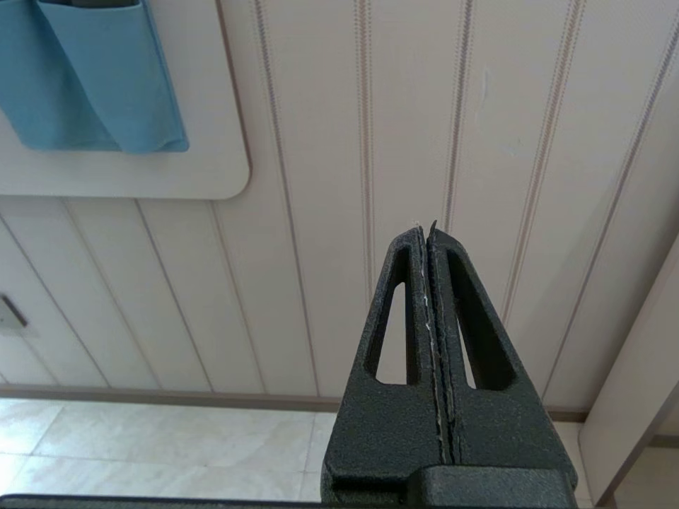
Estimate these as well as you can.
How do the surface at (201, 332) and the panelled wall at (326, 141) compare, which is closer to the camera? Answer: the panelled wall at (326, 141)
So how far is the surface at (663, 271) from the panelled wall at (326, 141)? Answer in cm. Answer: ~54.2 cm
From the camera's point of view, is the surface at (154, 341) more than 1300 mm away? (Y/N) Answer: N
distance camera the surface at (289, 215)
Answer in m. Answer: ~0.666 m
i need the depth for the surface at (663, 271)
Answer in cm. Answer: ~64.6 cm
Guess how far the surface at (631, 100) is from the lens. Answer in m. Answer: ~0.484 m
